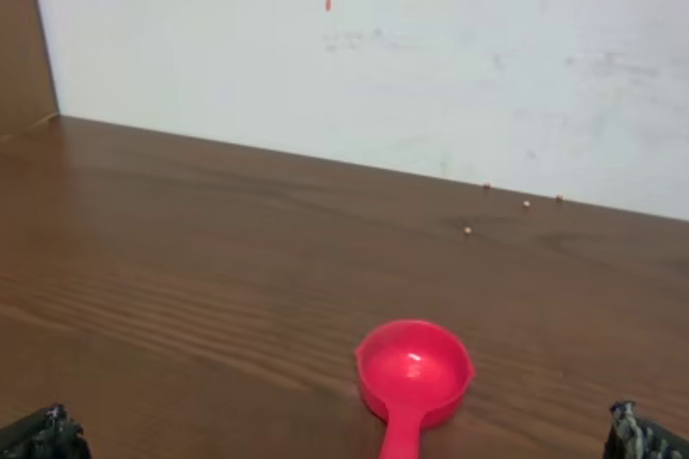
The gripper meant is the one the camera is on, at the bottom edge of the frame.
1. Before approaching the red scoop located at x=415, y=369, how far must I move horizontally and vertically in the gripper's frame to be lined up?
It's 3.8 cm right and 12.9 cm down.
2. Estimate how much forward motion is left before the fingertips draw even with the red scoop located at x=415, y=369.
Approx. 18.6 cm.
